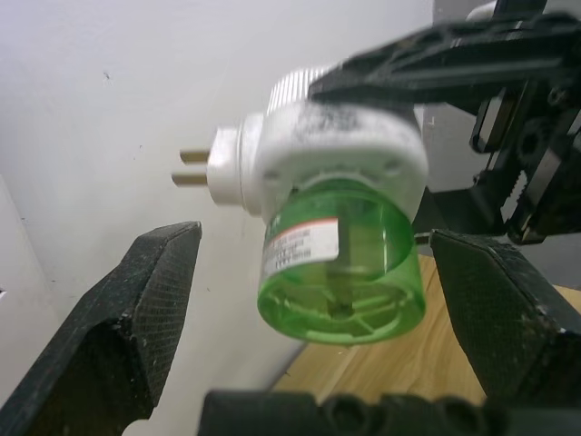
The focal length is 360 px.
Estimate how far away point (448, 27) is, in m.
0.096
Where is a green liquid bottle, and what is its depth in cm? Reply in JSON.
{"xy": [376, 302], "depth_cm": 8.5}
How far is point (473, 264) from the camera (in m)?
0.083
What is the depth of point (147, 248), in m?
0.078
